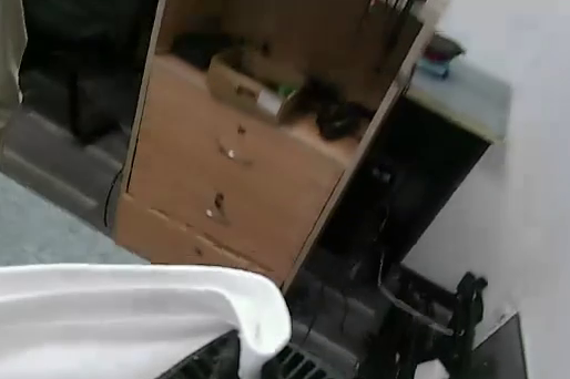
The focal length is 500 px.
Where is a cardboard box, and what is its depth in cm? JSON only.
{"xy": [244, 79], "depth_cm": 96.3}
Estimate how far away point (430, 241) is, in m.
1.52
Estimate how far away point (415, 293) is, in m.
1.57
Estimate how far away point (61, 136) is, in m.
1.64
